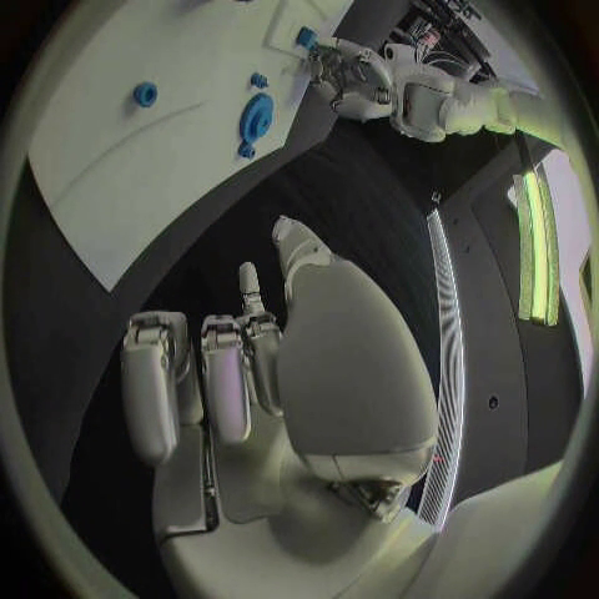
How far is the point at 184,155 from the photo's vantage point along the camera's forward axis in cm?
12.5

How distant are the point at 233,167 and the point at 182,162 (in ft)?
0.347

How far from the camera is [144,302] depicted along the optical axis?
193 mm

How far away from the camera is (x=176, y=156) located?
11.7cm

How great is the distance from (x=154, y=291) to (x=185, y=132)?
0.191 meters

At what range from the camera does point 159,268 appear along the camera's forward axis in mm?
198

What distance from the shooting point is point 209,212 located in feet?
0.825

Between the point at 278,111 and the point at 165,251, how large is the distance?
0.831 ft

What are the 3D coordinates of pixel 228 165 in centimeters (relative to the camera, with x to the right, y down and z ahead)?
(-9.7, -15.7, 20.5)

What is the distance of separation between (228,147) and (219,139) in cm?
2.8

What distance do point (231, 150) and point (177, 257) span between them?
15.7cm

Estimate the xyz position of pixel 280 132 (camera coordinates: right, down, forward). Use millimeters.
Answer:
(-30, -263, 269)

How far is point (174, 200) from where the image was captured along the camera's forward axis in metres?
0.150

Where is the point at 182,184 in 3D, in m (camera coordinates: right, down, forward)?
(-0.127, -0.105, 0.148)

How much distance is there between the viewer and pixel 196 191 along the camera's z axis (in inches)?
7.00

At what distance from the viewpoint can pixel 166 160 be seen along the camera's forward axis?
0.108 metres

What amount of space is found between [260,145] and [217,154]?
0.105 metres

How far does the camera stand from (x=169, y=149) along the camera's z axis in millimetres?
103
